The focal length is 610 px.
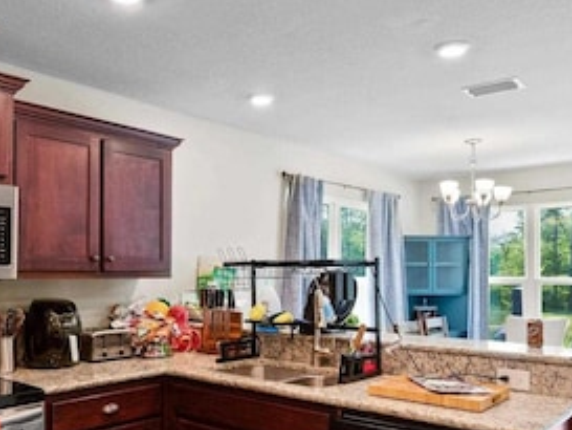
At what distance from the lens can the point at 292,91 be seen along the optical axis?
3.72 metres

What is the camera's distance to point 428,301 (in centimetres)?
659

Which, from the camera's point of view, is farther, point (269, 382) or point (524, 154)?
point (524, 154)

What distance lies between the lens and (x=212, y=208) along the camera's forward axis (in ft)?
14.1

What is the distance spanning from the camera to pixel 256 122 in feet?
14.6

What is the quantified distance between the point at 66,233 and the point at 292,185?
2.35 m

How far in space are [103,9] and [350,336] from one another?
1.88 m

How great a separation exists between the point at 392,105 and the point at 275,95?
80cm

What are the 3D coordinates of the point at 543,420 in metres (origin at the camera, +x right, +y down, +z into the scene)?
(0.83, 0.67, 2.00)

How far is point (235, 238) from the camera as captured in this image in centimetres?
447

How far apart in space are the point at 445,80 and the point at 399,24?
0.88m

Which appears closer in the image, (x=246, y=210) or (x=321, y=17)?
(x=321, y=17)

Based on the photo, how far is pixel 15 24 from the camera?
106 inches

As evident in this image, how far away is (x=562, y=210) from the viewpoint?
6246 millimetres

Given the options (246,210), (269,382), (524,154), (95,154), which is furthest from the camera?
(524,154)

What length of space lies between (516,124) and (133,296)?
2973 mm

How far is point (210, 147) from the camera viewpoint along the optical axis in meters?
4.36

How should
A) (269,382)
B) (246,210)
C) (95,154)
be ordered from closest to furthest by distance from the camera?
(269,382) < (95,154) < (246,210)

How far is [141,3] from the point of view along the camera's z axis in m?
2.52

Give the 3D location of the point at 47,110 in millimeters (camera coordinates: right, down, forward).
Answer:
(-1168, -504, 2920)

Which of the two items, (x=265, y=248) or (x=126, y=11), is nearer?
(x=126, y=11)

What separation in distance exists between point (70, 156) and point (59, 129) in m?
0.14

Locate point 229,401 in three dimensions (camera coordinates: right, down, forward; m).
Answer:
(-0.25, 0.83, 2.61)
